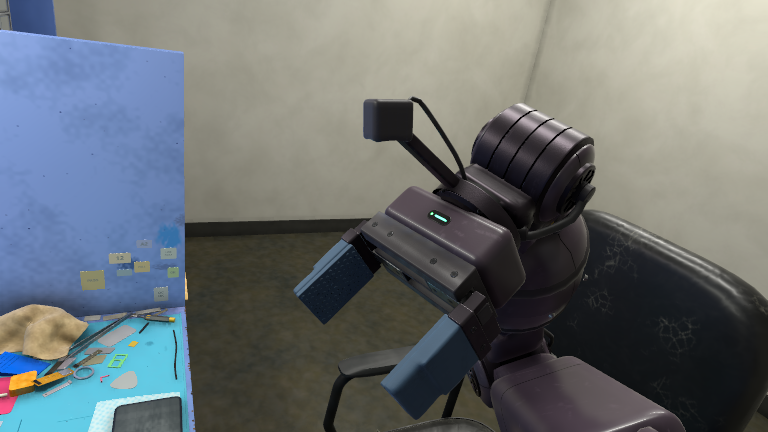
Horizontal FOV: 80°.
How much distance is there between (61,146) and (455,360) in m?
0.635

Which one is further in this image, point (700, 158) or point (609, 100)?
point (609, 100)

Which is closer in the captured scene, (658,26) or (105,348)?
(105,348)

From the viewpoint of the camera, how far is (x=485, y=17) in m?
2.898

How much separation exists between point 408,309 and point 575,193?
208.0cm

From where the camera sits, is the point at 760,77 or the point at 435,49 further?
the point at 435,49

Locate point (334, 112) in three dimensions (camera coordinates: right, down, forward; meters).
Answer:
(-0.295, -0.617, 2.746)

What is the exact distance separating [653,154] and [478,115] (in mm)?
1132

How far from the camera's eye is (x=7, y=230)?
2.117ft

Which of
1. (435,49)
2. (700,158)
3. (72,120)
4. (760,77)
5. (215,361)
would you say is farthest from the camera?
(435,49)

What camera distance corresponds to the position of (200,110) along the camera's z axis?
8.014 ft

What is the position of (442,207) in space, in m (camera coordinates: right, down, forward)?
(0.039, -0.006, 0.304)

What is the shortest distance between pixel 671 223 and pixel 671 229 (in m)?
0.031

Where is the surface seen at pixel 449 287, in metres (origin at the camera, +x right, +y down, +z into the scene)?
(0.037, 0.040, 0.259)

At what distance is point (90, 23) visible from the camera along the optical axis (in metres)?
2.108

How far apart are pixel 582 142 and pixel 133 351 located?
2.200 feet

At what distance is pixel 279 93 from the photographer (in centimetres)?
257.3

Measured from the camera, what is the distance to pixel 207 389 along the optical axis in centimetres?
164.8

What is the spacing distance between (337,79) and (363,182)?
26.79 inches

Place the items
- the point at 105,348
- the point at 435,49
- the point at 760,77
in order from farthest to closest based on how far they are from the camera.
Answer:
the point at 435,49, the point at 760,77, the point at 105,348

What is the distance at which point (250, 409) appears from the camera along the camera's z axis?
159.5 cm

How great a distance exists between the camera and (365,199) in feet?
10.083

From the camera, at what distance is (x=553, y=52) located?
302.7cm
